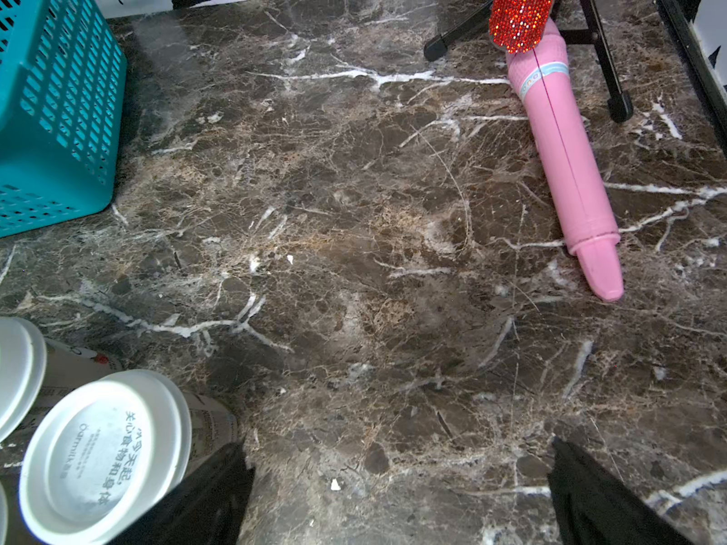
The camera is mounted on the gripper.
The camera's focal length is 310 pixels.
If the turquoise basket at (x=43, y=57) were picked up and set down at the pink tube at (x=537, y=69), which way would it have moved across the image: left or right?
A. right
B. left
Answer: A.
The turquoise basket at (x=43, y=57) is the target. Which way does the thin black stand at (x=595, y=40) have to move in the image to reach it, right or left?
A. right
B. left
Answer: B.
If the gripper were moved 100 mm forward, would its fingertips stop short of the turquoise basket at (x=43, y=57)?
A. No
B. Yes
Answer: B.
